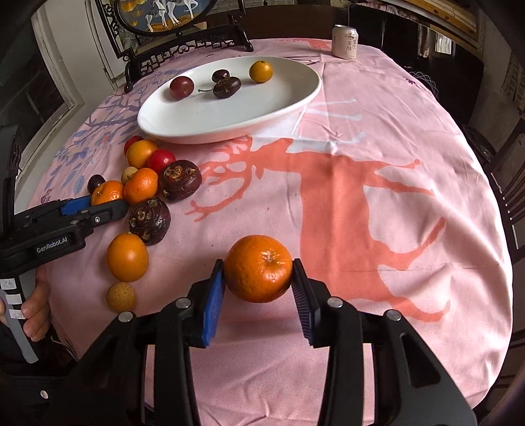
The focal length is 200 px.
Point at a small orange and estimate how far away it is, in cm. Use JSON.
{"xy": [258, 263], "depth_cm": 9.9}
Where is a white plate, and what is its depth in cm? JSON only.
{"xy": [199, 119], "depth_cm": 23.1}
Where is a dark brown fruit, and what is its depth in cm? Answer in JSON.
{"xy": [181, 178], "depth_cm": 16.3}
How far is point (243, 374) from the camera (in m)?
0.092
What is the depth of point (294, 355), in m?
0.097
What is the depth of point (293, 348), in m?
0.100
